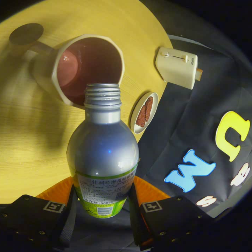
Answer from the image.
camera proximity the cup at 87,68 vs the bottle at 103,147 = The bottle
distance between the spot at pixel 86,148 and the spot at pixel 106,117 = 1 in
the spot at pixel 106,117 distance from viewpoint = 3 in
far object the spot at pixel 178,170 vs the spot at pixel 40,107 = The spot at pixel 178,170
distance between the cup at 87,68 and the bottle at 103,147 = 6 in
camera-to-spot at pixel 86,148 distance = 3 in
